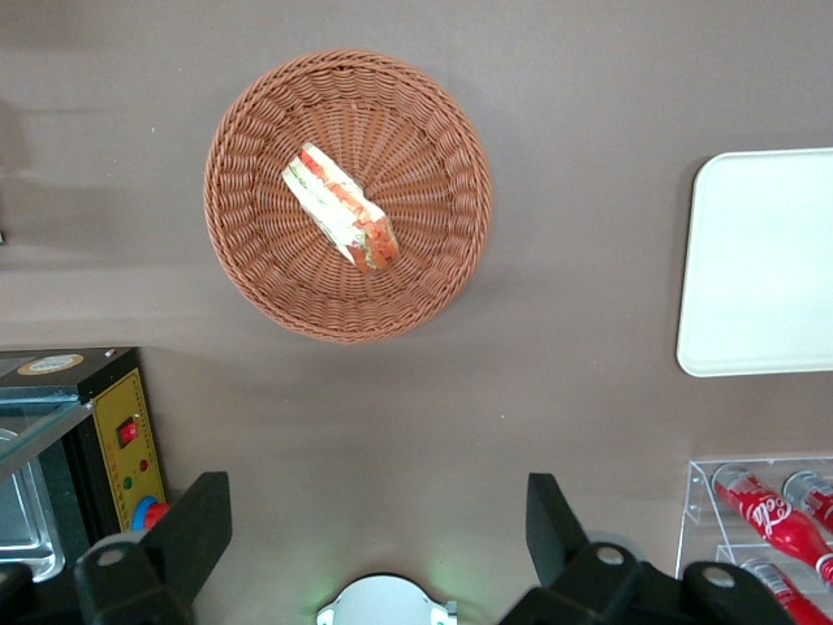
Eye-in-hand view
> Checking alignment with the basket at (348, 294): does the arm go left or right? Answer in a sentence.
The basket at (348, 294) is positioned to the gripper's left.
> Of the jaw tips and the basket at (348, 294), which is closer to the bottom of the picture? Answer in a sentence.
The jaw tips are closer to the bottom edge than the basket at (348, 294).
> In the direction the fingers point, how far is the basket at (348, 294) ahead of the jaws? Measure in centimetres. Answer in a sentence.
Ignoring sideways offset, the basket at (348, 294) is ahead of the fingertips along the tool axis by 42 cm.
